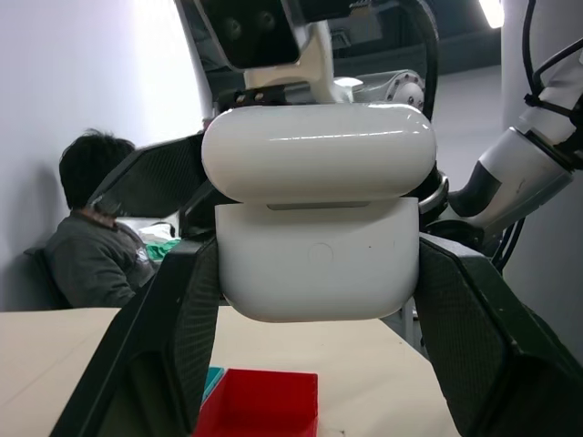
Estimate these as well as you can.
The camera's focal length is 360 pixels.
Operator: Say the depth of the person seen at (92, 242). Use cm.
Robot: 86.7cm
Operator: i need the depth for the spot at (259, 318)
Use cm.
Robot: 8.8cm
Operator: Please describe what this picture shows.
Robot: A gripper with dark fingers holds a glossy white object above a pale table with a red container on it, while a dark-haired person sits in the background on the left and part of a robot arm is visible on the right.
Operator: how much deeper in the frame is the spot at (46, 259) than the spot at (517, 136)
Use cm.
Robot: 56.4cm
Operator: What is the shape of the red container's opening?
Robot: Roughly rectangular
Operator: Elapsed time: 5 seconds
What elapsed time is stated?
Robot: 5 seconds
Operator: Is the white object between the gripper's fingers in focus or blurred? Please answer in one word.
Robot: Focused
